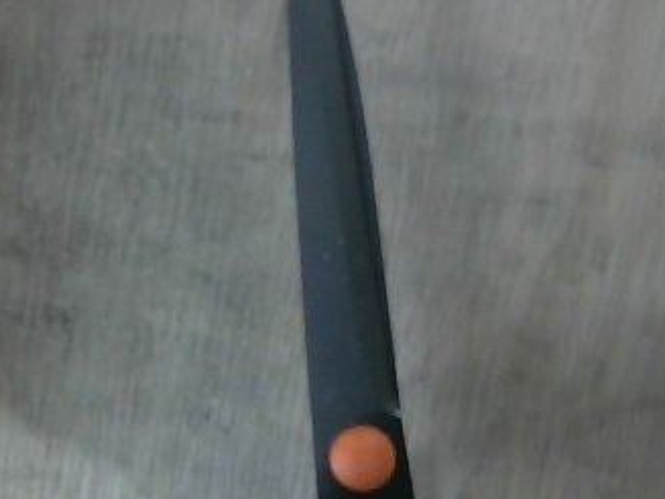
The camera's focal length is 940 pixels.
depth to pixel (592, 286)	16.1 cm
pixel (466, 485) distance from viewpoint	16.1 cm
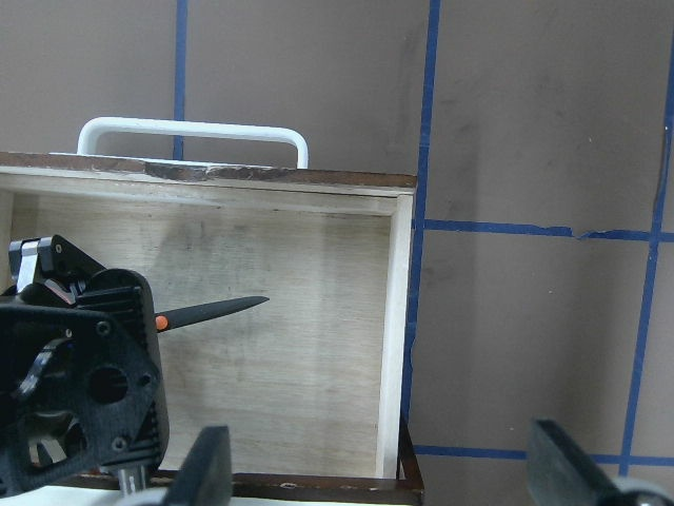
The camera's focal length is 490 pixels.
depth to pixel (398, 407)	33.6 cm
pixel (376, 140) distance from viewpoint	47.8 cm
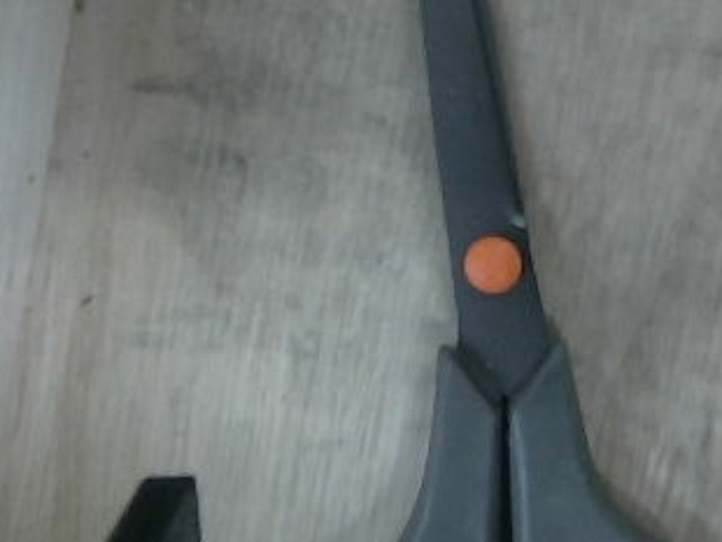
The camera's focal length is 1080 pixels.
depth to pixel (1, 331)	19.5 cm
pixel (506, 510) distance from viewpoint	18.5 cm
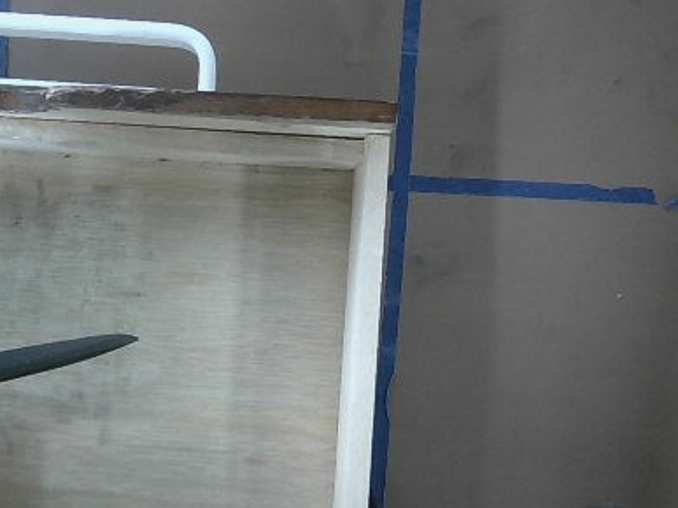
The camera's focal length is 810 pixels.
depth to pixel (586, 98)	49.0 cm
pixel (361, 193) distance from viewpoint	34.4 cm
